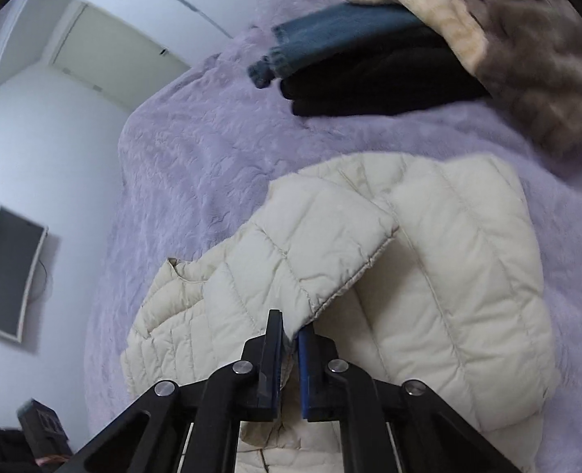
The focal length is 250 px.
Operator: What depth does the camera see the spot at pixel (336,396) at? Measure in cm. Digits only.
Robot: 6.9
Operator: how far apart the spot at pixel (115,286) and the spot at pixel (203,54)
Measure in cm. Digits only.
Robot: 175.3
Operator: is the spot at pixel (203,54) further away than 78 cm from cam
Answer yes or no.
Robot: yes
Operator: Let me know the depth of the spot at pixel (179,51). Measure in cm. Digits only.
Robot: 137.4
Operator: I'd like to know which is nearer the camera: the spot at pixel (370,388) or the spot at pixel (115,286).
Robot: spot at pixel (370,388)
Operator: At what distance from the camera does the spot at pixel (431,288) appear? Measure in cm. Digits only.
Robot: 13.0
